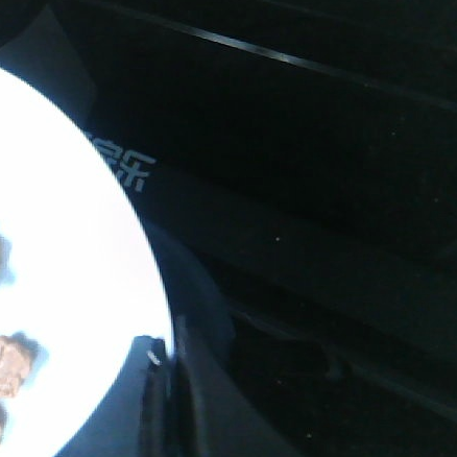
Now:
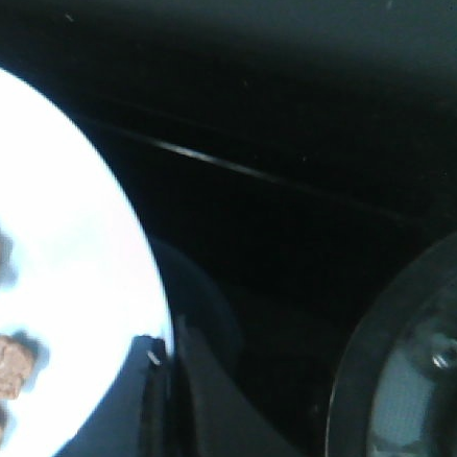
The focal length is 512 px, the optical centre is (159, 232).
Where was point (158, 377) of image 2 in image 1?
on the gripper
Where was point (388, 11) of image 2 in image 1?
out of view
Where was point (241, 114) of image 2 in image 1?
out of view
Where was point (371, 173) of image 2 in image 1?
out of view
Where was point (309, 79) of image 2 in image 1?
out of view
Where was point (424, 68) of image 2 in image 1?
out of view
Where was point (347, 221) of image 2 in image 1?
out of view
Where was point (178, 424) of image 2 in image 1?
on the gripper
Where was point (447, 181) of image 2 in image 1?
out of view
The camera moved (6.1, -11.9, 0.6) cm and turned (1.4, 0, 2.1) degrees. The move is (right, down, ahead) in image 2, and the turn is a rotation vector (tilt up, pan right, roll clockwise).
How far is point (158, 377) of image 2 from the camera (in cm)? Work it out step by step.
Same point in image 1: it moves with the camera, so can't triangulate
Depth ≈ 9.2 cm
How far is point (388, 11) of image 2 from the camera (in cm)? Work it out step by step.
Same point in image 1: out of view, so can't triangulate
Depth ≈ 21.7 cm
